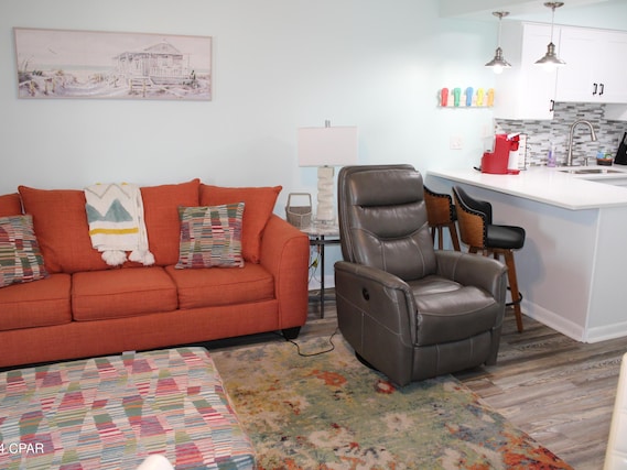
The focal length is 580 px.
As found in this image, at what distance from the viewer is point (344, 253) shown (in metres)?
3.48

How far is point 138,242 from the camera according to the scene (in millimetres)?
3722

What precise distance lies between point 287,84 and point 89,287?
2070mm

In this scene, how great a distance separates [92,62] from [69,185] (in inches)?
33.0

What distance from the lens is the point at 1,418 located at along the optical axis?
6.68 feet

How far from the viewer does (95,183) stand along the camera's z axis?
13.2ft

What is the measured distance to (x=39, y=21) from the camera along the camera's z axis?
3.72 meters

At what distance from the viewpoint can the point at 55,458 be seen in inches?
71.8

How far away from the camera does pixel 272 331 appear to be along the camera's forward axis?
151 inches

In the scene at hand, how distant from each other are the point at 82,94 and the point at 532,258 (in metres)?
3.27

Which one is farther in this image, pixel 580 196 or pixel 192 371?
pixel 580 196

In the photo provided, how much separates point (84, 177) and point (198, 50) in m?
1.18

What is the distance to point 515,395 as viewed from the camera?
10.0 feet

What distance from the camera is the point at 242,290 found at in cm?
347

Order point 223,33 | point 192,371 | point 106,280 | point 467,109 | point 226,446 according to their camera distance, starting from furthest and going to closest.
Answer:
1. point 467,109
2. point 223,33
3. point 106,280
4. point 192,371
5. point 226,446

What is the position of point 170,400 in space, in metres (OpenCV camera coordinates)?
(-0.53, 0.61, 2.17)

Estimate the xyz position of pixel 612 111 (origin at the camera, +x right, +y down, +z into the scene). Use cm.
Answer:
(284, -117, 552)

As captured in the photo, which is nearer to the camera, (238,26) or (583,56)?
(238,26)

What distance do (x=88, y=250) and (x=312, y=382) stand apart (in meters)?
1.63

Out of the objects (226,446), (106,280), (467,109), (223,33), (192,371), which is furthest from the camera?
(467,109)

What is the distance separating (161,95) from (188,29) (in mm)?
493

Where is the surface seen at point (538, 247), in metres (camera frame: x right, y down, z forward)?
(1.55, 0.08, 4.02)

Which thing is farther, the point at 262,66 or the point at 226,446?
the point at 262,66
